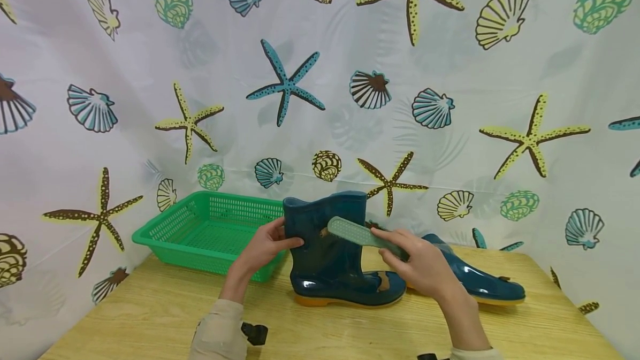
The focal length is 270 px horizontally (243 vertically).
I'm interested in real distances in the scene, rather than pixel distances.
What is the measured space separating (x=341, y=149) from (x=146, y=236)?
518mm

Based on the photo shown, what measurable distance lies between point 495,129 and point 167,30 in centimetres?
76.6

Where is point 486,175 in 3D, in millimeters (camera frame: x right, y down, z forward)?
(418, -13, 684)

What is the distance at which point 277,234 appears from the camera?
0.514 meters

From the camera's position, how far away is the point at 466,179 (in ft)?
2.285

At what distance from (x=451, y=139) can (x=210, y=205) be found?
686 mm

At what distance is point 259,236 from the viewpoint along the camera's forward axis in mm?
483

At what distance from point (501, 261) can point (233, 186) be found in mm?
778

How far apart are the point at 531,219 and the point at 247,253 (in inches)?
28.41

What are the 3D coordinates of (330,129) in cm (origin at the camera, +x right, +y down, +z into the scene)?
(2.5, -13.9, 67.4)

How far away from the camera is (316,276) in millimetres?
540

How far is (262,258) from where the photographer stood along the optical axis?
463 millimetres

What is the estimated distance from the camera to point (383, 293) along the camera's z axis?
0.551 metres

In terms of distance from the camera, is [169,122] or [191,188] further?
[191,188]

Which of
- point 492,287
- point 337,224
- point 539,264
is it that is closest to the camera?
point 337,224

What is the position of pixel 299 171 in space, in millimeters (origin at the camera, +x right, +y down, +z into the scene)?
(-59, -26, 758)

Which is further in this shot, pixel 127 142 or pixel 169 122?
pixel 169 122

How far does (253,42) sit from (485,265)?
2.750 feet

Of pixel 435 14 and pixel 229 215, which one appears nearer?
pixel 435 14

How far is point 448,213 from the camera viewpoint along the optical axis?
2.453ft

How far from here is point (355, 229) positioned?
0.468 metres

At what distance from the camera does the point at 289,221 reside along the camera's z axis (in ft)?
1.587

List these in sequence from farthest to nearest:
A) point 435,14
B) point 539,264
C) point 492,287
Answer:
point 539,264
point 492,287
point 435,14
